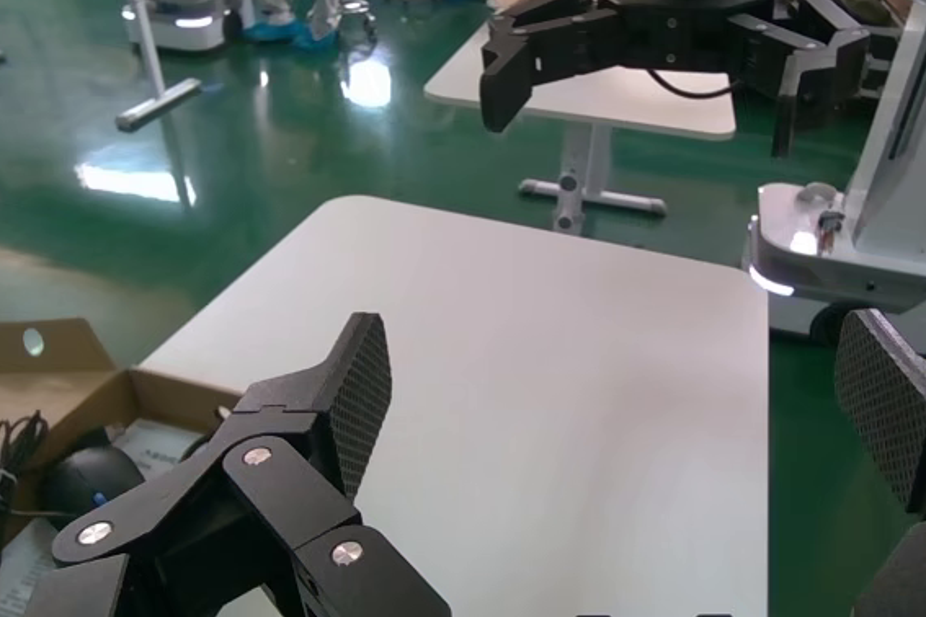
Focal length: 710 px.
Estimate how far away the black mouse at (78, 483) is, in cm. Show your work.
Physical size ≈ 7.3 cm
Edges: (39, 505), (128, 457)
Size in the image = √((128 − 39)² + (505 − 457)²) = 101 px
Distance = focal length × physical size / size in the image = 710 × 7.3 / 101 = 51.3 cm
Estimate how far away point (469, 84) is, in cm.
139.8
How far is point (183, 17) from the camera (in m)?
3.483
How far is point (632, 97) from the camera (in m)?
1.431
